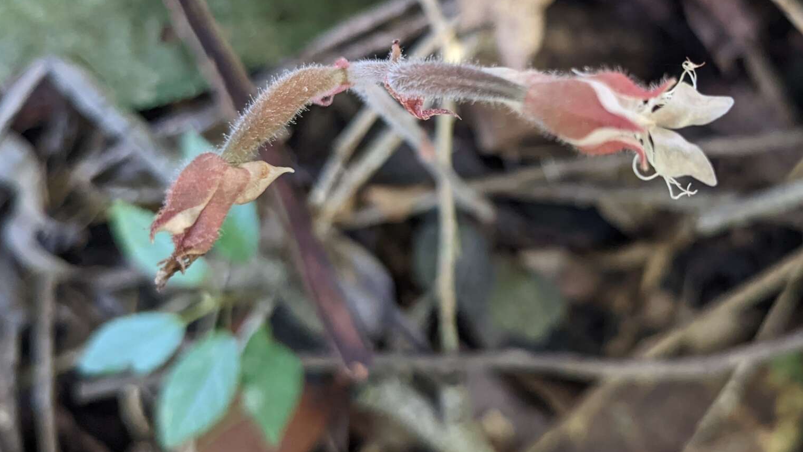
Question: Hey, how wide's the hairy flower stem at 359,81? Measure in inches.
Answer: That'd be about 0.1 in.

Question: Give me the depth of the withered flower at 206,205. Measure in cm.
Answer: The camera is 7.8 cm from the withered flower at 206,205.

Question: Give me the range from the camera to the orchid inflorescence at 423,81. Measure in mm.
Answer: I'd say 78 mm.

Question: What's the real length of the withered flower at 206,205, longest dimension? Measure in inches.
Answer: Roughly 0.5 in.

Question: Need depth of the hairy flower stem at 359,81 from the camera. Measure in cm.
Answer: That's 8.2 cm.

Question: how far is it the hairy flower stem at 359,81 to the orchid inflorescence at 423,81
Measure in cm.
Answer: The distance is about 0.6 cm.

